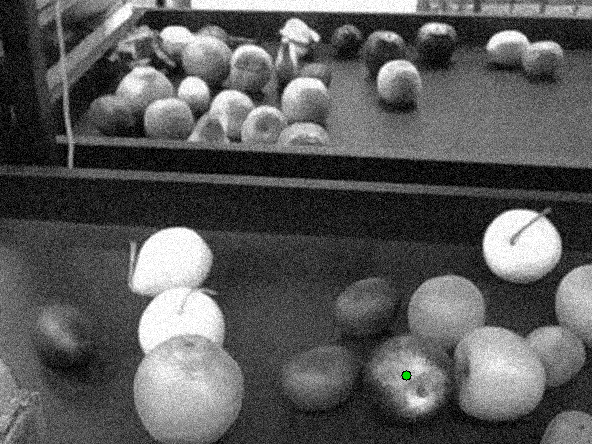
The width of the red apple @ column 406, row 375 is 3.0 inches.
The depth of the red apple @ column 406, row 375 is 26.2 inches.
